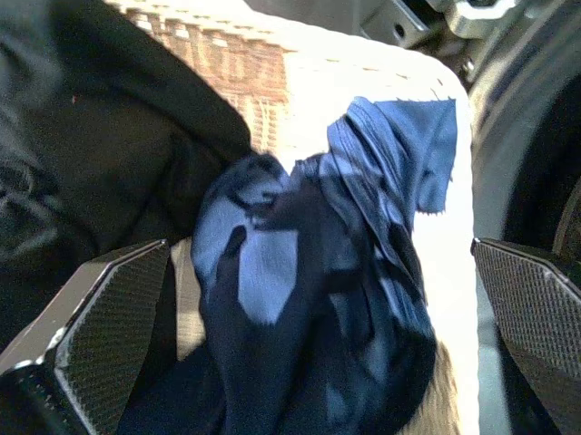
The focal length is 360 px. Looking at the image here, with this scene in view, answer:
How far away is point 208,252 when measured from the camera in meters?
0.215

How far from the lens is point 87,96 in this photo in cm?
19.2

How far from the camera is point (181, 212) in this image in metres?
0.225

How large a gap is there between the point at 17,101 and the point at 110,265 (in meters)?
0.156

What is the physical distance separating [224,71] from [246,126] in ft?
0.125

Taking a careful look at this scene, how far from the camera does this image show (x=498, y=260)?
0.288 feet

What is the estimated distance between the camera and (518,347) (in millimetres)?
84

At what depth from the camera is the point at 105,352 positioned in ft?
0.239

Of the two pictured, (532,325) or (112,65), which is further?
(112,65)

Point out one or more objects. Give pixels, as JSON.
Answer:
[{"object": "navy garment", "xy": [317, 273]}]

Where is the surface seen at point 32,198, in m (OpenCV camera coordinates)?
(-0.129, -0.009, 0.177)

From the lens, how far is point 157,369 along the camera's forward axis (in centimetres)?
23.2

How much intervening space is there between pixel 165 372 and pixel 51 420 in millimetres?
191

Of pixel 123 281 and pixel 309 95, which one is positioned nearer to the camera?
pixel 123 281

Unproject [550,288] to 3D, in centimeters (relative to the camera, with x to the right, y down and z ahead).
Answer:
(5.3, 1.5, 7.1)

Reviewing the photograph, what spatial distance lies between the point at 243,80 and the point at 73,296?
18.0cm

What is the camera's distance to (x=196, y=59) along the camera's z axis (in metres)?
0.210

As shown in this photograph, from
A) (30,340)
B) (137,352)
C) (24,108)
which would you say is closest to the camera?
(30,340)
